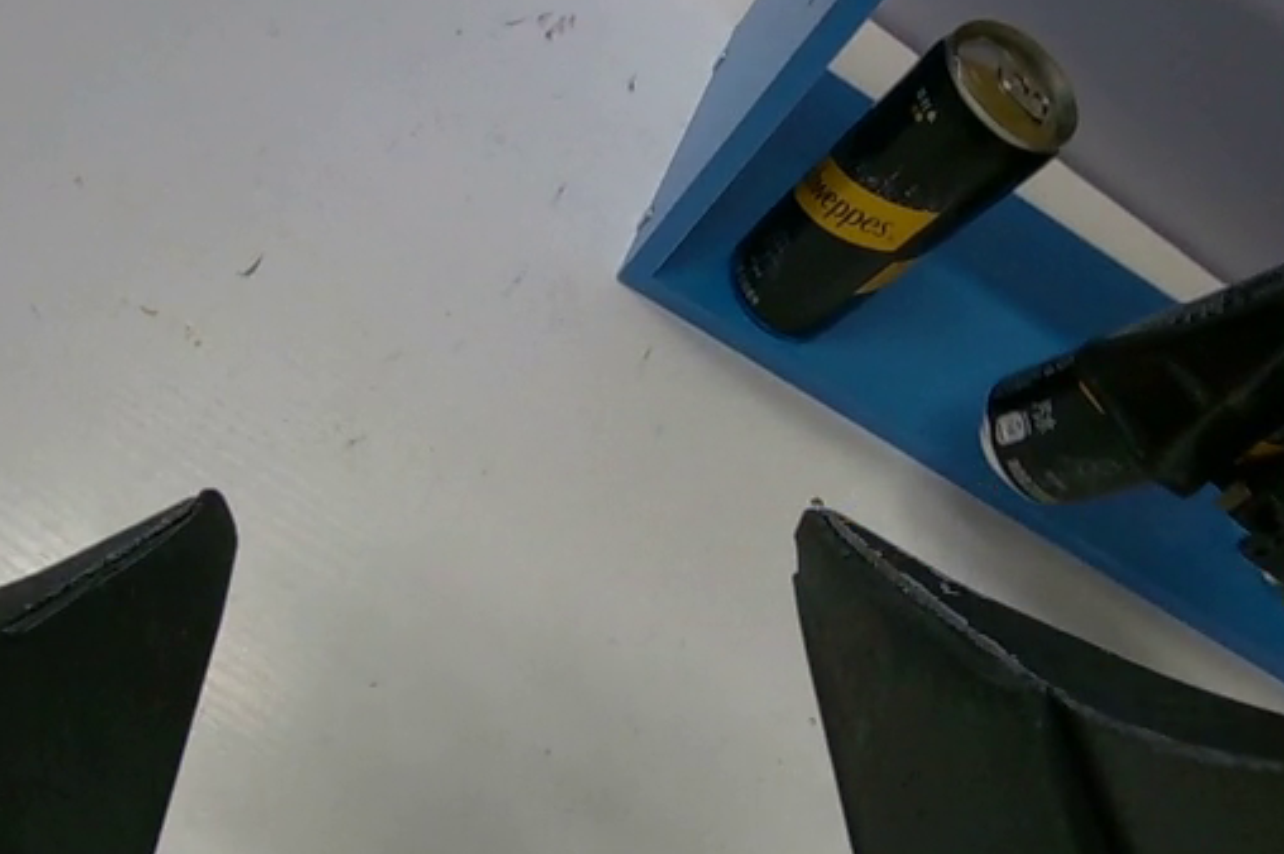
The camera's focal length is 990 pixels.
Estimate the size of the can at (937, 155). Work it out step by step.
Real size ≈ 14.9 cm
Opposite edges: (765, 328), (1042, 51)
Size in pixels = √((1042 - 765)² + (328 - 51)²) = 392 px
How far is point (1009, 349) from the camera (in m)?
0.499
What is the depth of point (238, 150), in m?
0.396
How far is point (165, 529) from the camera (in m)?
0.128
